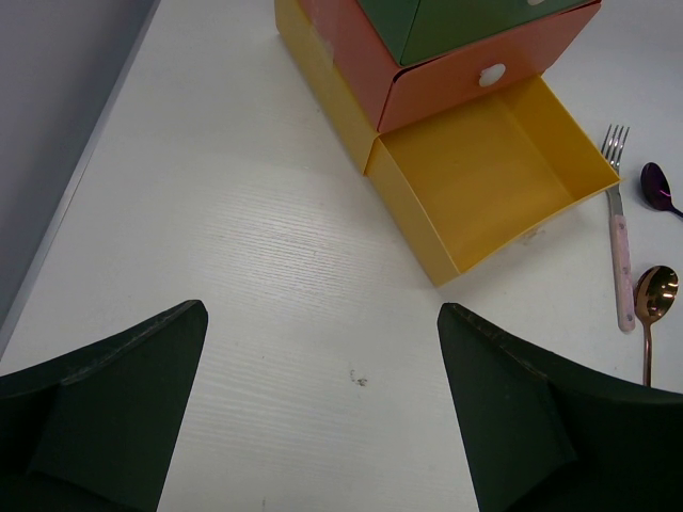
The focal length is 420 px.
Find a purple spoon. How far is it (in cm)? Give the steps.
Location: (661, 187)
Edge pixels: (644, 200), (669, 188)
Span in pixels = sqrt((669 - 644)^2 + (200 - 188)^2) = 28 px
Real span ≈ 2.6 cm
Distance from the camera = focal length * real span / span in pixels = 420 * 2.6 / 28 = 39.0 cm
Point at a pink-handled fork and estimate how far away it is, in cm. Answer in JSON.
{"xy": [619, 257], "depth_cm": 39.6}
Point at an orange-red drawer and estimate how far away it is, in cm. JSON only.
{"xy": [448, 86], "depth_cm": 31.0}
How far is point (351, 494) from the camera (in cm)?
32.1
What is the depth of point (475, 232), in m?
0.40
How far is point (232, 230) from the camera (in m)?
0.38
